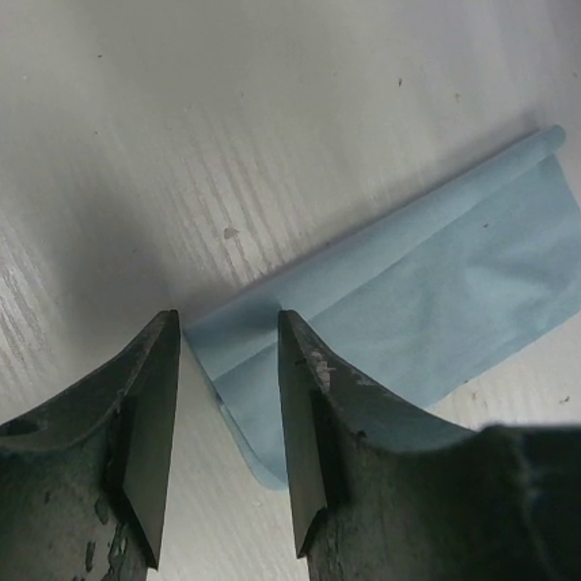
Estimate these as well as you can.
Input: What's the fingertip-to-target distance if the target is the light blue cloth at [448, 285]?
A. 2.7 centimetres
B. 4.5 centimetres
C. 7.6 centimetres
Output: C
